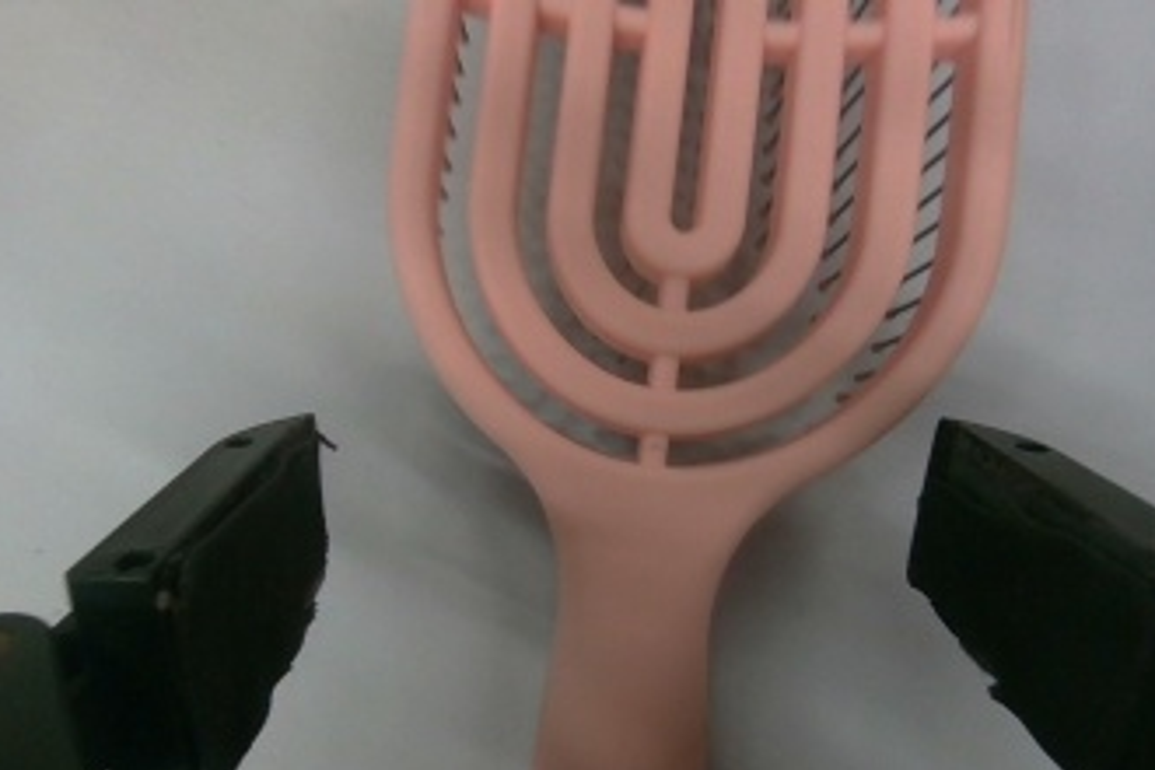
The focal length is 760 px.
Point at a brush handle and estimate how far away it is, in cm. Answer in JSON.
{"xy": [621, 733], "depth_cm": 9.5}
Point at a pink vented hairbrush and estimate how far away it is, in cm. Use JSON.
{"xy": [705, 176], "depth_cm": 9.3}
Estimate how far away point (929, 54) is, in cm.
9.0
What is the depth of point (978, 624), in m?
0.081
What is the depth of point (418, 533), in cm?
12.1
